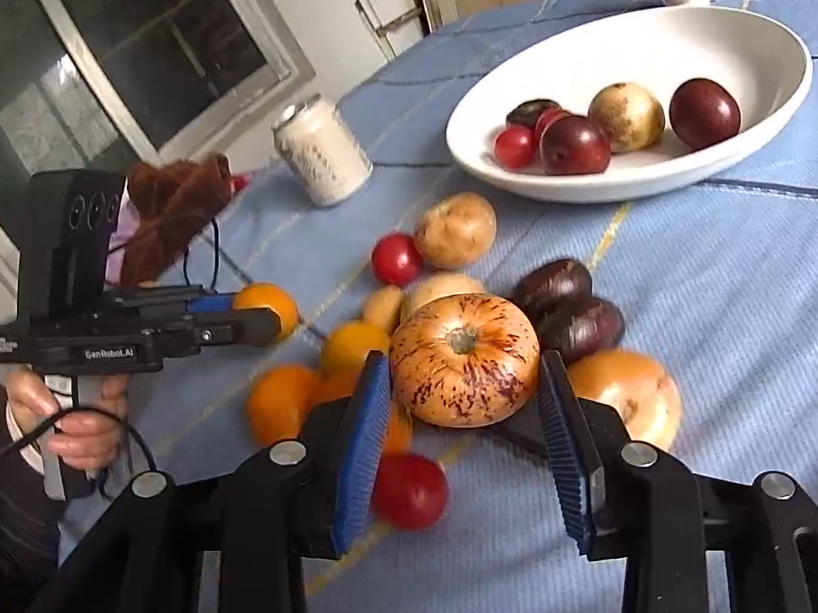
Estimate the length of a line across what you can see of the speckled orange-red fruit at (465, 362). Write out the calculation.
Actual size ≈ 3.5 cm
Opposite edges: (456, 295), (475, 428)
Apparent size = √((475 − 456)² + (428 − 295)²) = 134 px
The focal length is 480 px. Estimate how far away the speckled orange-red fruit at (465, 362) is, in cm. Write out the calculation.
Depth = focal length × actual size / apparent size = 480 × 3.5 / 134 = 12.5 cm
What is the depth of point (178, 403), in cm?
28.0
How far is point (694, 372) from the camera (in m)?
0.161
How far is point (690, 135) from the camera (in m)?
0.227
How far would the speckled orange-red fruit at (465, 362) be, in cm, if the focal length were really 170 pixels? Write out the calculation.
Depth = focal length × actual size / apparent size = 170 × 3.5 / 134 = 4.4 cm
